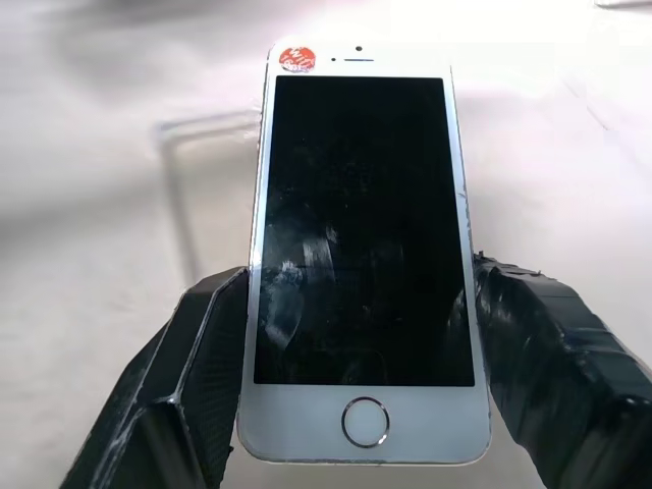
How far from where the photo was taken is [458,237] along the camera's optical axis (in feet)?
0.324

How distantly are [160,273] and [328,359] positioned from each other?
0.322 ft

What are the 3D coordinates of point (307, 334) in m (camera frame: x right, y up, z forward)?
(-0.003, -0.020, 0.090)

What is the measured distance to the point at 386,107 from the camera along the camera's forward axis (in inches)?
4.51

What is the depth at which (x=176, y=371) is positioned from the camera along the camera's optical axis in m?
0.060

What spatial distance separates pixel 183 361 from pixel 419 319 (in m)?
0.052

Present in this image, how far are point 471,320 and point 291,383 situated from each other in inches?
1.66

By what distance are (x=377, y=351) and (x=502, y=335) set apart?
26mm

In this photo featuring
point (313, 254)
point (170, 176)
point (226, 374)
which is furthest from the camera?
point (170, 176)

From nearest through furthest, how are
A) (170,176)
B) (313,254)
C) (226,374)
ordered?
(226,374)
(313,254)
(170,176)

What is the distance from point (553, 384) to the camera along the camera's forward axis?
63 millimetres

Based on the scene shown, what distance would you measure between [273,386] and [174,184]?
12.4 cm

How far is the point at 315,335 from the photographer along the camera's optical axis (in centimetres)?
9.0

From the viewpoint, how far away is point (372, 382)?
86 mm

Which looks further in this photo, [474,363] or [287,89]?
[287,89]

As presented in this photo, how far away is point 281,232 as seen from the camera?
100 mm

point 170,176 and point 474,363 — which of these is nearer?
point 474,363

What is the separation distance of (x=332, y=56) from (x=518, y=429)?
10.8cm

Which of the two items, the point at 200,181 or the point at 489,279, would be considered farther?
the point at 200,181

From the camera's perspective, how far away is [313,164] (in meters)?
0.107

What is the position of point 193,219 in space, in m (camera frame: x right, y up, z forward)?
(-0.055, 0.011, 0.173)

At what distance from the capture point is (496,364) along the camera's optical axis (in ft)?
0.269

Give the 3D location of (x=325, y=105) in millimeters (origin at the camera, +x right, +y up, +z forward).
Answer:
(1, 40, 115)
